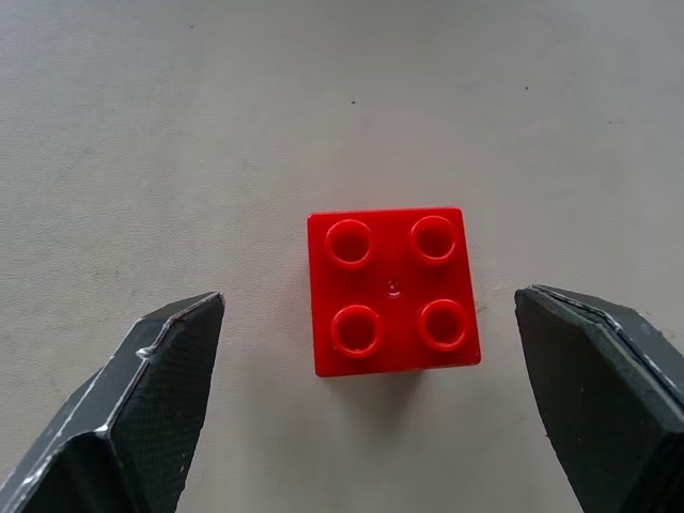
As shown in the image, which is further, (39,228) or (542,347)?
(39,228)

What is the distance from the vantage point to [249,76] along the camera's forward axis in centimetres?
13.7

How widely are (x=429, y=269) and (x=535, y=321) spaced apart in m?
0.025

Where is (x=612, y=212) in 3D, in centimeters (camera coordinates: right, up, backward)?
(9.0, 1.6, -13.7)

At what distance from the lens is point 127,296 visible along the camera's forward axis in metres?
0.117

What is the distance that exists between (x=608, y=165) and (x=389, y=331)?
10.7 cm

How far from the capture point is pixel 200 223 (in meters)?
0.124

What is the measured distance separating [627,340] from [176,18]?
158 millimetres

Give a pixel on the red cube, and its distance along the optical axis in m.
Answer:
[393,290], 0.094 m

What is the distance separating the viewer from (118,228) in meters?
0.122

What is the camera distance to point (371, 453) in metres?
0.109

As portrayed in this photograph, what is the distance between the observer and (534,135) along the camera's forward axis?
0.465 ft

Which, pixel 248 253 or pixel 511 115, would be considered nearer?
pixel 248 253

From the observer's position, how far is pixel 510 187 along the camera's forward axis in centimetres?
13.6

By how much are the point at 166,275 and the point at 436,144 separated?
93mm

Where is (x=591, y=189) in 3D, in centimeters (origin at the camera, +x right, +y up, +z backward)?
(8.4, 2.3, -13.9)

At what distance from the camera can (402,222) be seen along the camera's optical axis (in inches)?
3.80

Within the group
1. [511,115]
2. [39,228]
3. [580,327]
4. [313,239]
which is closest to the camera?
[580,327]
